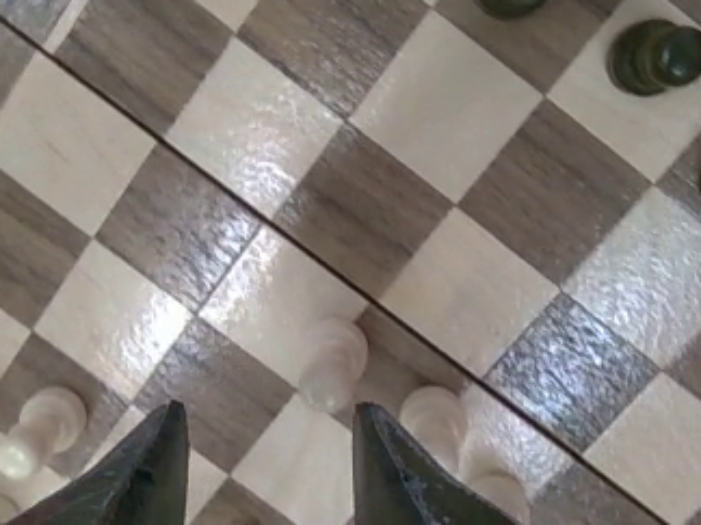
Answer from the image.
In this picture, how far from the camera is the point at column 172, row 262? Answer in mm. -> 199 millimeters.
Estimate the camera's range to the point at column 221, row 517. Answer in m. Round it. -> 0.21 meters.
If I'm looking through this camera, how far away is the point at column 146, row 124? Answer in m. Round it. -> 0.19 meters.
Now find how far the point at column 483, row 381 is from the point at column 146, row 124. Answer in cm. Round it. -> 10 centimeters.
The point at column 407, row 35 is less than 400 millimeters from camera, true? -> Yes.
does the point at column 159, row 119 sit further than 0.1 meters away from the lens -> Yes.
